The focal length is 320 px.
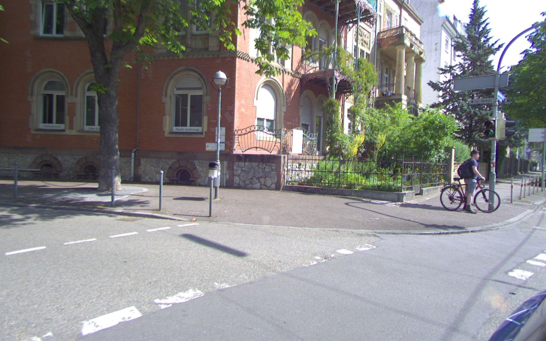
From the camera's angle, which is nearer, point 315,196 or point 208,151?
point 315,196

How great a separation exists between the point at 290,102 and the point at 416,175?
634 centimetres

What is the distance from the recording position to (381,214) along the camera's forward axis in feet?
28.6

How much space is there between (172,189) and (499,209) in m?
10.8

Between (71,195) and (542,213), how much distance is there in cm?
1447

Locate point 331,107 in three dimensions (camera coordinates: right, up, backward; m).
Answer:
(2.72, 2.82, -15.08)

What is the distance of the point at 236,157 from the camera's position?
12695 millimetres

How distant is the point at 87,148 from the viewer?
45.5 ft

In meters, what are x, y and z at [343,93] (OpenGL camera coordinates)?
(4.27, 4.50, -19.54)

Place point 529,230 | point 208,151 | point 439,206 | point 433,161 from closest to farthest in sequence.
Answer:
point 529,230, point 439,206, point 208,151, point 433,161

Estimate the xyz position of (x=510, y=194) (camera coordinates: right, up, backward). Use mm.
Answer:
(10717, -1036, -15083)

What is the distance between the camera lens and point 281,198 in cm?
1027

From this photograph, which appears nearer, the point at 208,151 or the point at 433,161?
the point at 208,151

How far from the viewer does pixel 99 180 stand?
10.3 m

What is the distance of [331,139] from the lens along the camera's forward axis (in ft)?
48.7

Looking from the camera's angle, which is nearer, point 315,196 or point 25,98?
point 315,196

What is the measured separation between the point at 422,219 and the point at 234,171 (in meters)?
6.99

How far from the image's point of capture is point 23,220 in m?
6.43

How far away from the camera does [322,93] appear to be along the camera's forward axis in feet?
58.3

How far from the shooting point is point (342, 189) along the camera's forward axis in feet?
38.0

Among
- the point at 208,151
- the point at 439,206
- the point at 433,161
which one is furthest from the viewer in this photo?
the point at 433,161

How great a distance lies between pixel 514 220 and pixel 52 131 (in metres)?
17.4

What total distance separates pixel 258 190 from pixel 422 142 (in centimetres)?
791
